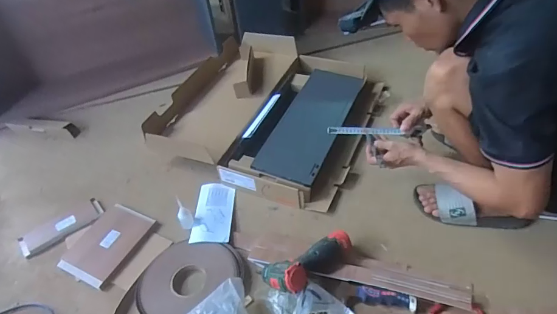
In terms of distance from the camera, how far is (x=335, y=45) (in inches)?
67.22

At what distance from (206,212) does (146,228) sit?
0.523 ft

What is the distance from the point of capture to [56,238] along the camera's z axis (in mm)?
1063

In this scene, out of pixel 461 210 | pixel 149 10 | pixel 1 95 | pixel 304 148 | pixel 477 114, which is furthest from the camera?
pixel 149 10

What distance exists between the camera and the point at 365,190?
42.45 inches

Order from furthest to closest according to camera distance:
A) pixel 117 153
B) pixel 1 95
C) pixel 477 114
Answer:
pixel 1 95 → pixel 117 153 → pixel 477 114

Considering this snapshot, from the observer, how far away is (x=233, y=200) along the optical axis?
110.4cm

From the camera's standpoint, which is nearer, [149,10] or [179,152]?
[179,152]

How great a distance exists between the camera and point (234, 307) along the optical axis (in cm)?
82.7

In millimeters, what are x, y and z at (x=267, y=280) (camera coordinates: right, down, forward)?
(-23, 265, 863)

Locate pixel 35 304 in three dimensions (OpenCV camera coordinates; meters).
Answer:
(-0.573, 0.348, 0.945)

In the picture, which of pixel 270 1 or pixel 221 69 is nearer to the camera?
pixel 221 69

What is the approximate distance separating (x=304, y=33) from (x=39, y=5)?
100.6 cm

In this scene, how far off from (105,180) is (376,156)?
77.8 centimetres

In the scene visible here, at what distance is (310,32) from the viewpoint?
1716mm

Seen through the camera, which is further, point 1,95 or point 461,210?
point 1,95

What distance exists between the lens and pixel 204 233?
3.342 ft

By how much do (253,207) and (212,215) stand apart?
0.112 metres

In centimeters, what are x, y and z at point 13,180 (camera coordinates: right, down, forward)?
(-81.4, 7.2, 123.3)

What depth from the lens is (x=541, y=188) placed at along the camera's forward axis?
729 millimetres

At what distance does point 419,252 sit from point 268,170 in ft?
1.416

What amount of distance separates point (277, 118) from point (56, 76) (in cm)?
91.8

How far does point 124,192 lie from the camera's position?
1.169 meters
